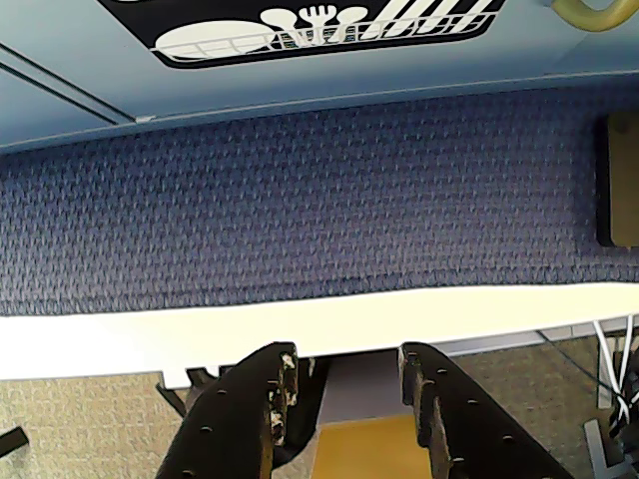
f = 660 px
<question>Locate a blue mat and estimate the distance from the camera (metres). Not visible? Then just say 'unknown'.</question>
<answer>(299,209), 0.40 m</answer>
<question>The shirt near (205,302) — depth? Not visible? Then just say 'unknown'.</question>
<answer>unknown</answer>
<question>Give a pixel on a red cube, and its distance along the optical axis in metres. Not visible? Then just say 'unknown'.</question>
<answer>unknown</answer>
